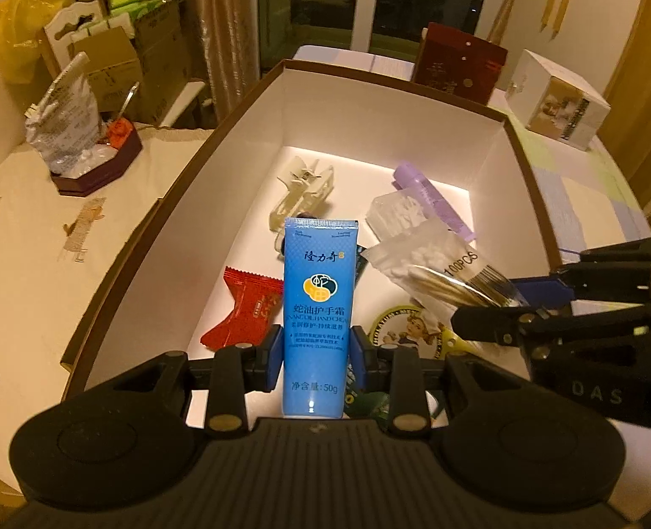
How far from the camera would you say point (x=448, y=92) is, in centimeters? 32.0 cm
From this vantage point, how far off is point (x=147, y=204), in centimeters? 62.9 cm
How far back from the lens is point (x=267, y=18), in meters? 1.817 m
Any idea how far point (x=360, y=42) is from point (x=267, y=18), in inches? 42.6 in
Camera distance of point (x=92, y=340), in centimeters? 11.0 cm
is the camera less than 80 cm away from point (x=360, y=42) no
